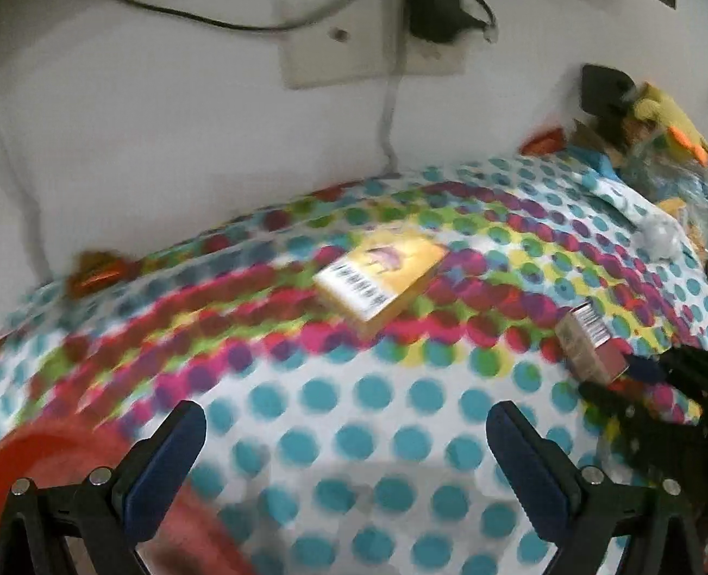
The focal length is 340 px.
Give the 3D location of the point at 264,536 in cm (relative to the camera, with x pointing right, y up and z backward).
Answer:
(-5.1, -14.3, -14.8)

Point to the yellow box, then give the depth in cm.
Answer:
(380,275), 22.6 cm

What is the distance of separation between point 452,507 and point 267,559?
0.373ft

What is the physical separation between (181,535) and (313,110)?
0.33 metres

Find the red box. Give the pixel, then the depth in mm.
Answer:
(589, 343), 192 mm

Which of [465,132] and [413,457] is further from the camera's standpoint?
[465,132]

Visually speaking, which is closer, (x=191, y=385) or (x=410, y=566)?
(x=410, y=566)

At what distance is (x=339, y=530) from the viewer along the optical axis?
0.15 meters

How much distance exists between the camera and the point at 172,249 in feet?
0.94

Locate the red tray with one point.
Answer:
[16, 460]

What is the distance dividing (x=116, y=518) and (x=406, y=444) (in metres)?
0.17

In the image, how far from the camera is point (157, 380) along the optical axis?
0.682 ft

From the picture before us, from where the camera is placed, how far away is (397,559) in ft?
0.47

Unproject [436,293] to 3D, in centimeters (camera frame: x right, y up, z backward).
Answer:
(6.4, -0.4, -25.5)

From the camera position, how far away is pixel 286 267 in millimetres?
270

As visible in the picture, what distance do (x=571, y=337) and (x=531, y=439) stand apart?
0.17 metres

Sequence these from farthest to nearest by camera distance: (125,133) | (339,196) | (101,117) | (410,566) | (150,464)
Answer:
1. (339,196)
2. (125,133)
3. (101,117)
4. (410,566)
5. (150,464)

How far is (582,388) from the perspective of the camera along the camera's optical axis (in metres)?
0.19

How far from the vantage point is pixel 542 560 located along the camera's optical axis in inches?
5.17

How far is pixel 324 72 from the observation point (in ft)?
0.76
